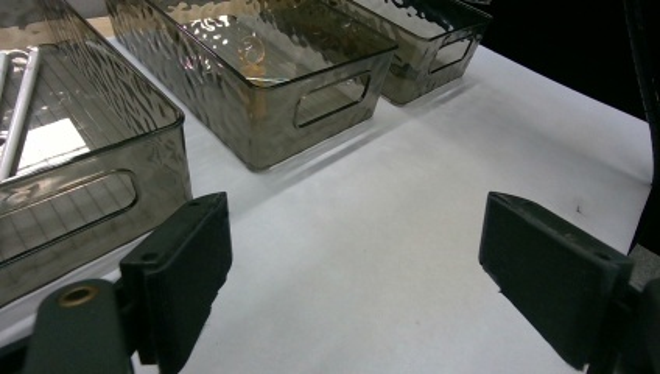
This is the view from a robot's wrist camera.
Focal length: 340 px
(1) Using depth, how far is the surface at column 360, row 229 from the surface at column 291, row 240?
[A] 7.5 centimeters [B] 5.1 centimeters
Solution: B
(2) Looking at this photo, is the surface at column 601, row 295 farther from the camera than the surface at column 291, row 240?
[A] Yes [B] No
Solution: B
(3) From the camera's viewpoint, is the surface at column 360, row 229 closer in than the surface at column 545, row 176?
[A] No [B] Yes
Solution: B
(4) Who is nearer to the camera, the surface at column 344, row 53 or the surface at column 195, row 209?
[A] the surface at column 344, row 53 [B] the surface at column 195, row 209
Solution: B
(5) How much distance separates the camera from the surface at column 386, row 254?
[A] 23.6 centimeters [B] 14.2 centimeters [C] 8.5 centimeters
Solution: A
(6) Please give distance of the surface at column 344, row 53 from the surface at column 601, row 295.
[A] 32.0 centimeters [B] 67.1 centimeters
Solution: A
